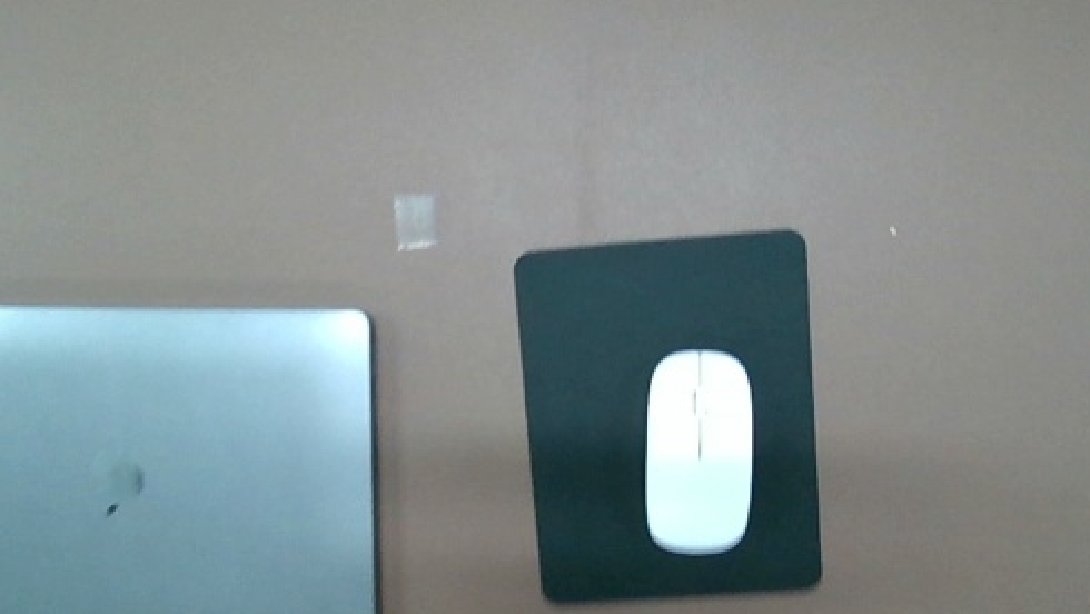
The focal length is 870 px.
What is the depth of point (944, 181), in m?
0.47
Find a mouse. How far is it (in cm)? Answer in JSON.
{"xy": [697, 399], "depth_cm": 47.5}
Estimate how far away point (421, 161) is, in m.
0.49
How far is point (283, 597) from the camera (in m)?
0.51
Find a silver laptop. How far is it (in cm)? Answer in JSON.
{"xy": [119, 481], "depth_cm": 50.8}
